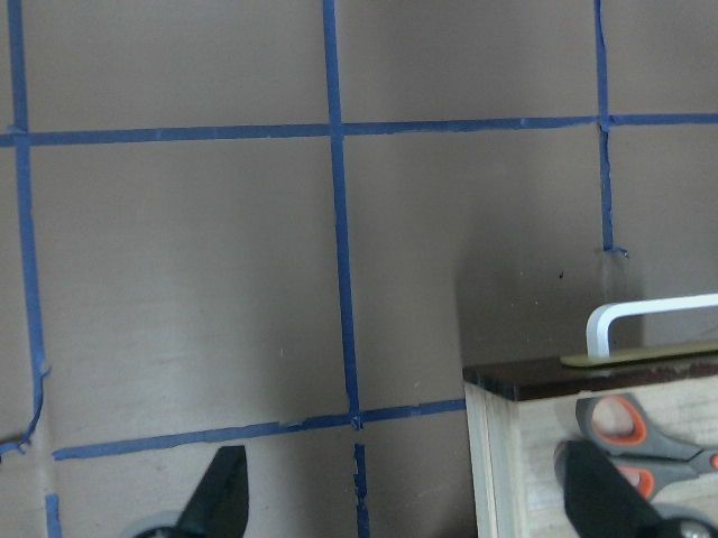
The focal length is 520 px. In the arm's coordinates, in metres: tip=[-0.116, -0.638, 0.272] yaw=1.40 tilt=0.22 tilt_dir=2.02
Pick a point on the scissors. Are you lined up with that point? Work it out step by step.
Scissors: at (649, 456)
Spot straight below the gripper: (320, 345)
Gap right in the picture ≈ 0.211 m
Gap up in the picture ≈ -0.071 m
Picture right, in the arm's axes = (cos(yaw), sin(yaw)) = (cos(1.40), sin(1.40)) = (0.170, 0.985)
Picture up, in the arm's axes = (-sin(yaw), cos(yaw)) = (-0.985, 0.170)
Move = gap right × picture right + gap up × picture up = 0.211 × (0.170, 0.985) + (-0.071) × (-0.985, 0.170) = (0.106, 0.196) m
Target = tip + move = (-0.116, -0.638) + (0.106, 0.196) = (-0.010, -0.442) m
Distance to move = √(0.106² + 0.196²) = 0.223 m
Lined up (within 0.02 m)? 0.223 ≥ 0.02, so no
